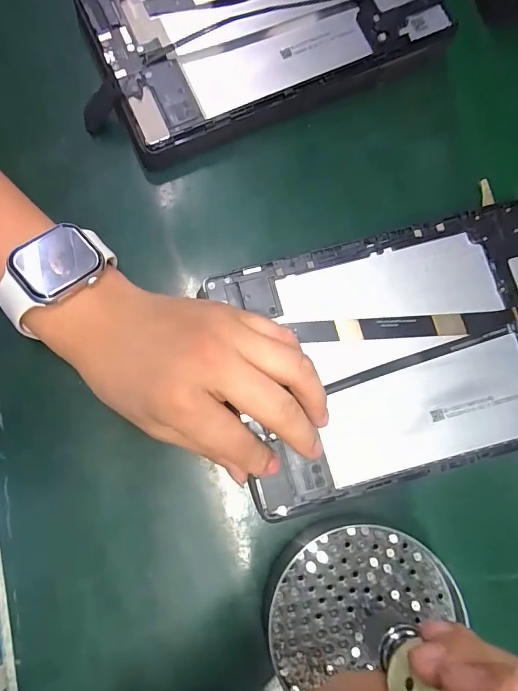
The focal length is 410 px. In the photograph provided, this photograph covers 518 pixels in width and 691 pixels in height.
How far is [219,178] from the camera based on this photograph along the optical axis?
30.0cm

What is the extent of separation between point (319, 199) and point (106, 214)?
16.4 centimetres

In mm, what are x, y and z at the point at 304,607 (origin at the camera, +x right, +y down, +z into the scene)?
(25, 156, 264)

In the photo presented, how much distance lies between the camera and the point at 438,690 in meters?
0.185

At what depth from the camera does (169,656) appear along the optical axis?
264 mm

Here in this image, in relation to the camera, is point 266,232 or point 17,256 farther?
point 266,232

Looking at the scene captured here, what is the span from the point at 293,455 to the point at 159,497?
93 mm

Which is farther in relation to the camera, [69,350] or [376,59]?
[376,59]

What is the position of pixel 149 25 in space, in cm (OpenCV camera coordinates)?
(-7.8, -23.0, 27.2)

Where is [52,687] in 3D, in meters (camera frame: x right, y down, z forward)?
(-0.126, 0.205, 0.249)

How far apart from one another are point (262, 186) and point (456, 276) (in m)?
0.148

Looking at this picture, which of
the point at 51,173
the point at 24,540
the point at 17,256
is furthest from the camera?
the point at 51,173

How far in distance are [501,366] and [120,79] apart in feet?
1.019

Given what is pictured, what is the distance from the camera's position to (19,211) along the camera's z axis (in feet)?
0.753

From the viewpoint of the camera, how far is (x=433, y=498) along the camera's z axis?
0.294 m

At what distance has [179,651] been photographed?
265 mm

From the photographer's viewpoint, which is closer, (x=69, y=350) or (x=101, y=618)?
(x=69, y=350)

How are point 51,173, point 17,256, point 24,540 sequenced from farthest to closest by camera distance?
point 51,173, point 24,540, point 17,256

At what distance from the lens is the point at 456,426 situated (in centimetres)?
27.2

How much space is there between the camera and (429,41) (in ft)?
0.973

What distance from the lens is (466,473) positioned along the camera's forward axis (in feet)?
0.977

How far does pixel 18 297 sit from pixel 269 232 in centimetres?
19.8

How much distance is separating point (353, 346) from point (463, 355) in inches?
2.68
